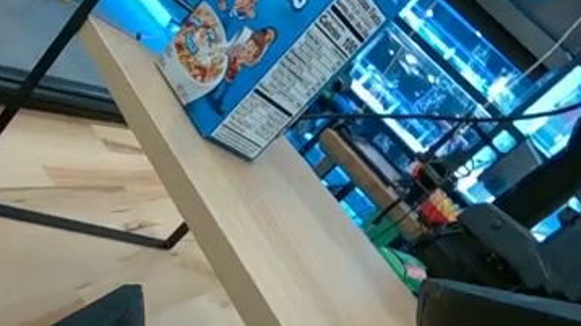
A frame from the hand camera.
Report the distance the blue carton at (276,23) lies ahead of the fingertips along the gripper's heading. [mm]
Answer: Still 165 mm.
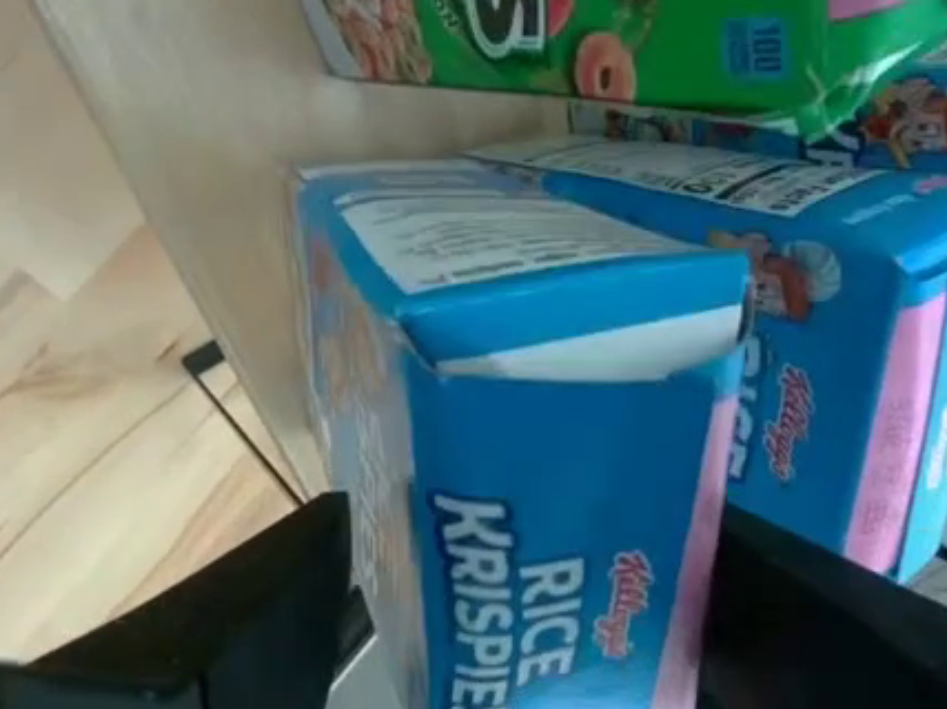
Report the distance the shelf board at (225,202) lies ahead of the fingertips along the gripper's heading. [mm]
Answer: Still 79 mm.
